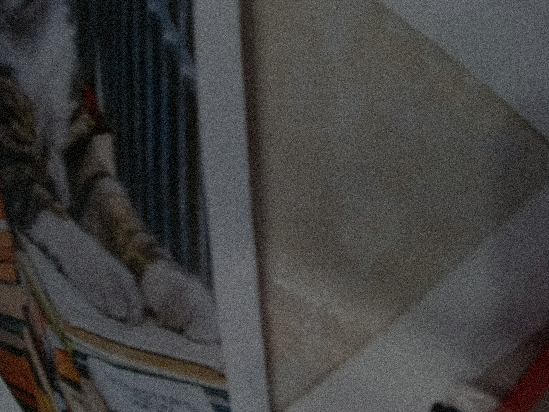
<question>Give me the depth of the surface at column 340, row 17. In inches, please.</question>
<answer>The surface at column 340, row 17 is at a depth of 4.2 inches.</answer>
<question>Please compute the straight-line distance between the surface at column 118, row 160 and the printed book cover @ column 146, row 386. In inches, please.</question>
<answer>The straight-line distance between the surface at column 118, row 160 and the printed book cover @ column 146, row 386 is 3.6 inches.</answer>
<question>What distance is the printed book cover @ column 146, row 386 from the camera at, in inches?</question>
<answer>The printed book cover @ column 146, row 386 is at a depth of 6.7 inches.</answer>
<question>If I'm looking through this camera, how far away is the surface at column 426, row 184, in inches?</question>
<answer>The distance from the camera to the surface at column 426, row 184 comes out to 4.0 inches.</answer>
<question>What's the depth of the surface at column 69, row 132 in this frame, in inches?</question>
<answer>The distance from the camera to the surface at column 69, row 132 is 6.6 inches.</answer>
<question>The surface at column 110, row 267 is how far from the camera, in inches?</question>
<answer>The distance from the camera to the surface at column 110, row 267 is 6.5 inches.</answer>
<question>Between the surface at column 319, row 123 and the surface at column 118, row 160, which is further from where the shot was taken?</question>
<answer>As for the surface at column 118, row 160 and the surface at column 319, row 123, the farther away is the surface at column 118, row 160.</answer>
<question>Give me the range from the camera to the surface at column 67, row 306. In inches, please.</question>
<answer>The surface at column 67, row 306 sits 7.5 inches from the camera.</answer>
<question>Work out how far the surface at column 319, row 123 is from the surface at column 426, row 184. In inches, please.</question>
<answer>The surface at column 319, row 123 and the surface at column 426, row 184 sit about 1.3 inches from each other.</answer>
